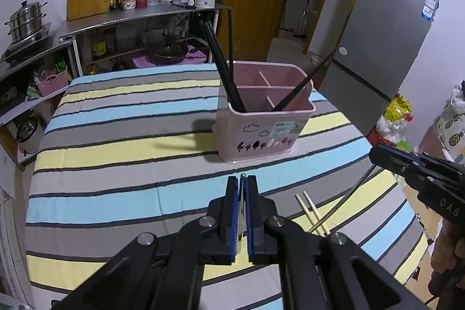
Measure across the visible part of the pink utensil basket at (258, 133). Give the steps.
Physical span ≈ 16.9 cm
Edges: (261, 158), (267, 62)
Apparent span = √((267 - 261)² + (158 - 62)²) = 96 px
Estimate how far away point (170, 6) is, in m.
1.145
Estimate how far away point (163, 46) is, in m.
1.307
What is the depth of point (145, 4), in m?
1.097
